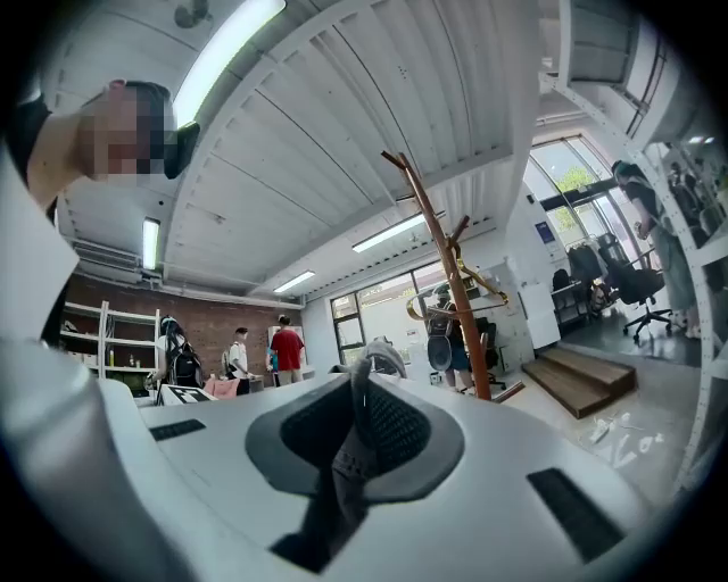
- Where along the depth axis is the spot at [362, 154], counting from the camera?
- 144.4 cm
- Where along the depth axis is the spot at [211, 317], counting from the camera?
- 313.5 cm
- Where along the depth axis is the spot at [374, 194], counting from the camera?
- 213.8 cm
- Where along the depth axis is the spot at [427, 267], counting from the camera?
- 385.8 cm
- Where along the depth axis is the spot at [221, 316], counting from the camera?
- 334.7 cm
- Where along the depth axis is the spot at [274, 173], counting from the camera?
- 151.8 cm
